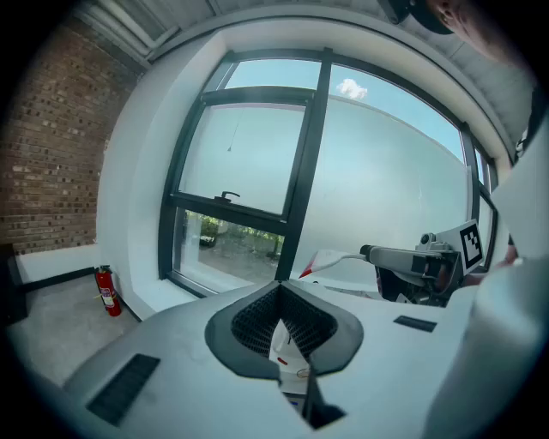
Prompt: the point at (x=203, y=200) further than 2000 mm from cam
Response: No.

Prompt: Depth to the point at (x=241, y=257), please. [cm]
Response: 83.7 cm.

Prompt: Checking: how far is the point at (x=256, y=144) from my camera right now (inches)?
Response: 29.7 in.

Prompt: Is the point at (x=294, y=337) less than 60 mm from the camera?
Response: No.

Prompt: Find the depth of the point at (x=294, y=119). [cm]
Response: 71.1 cm.

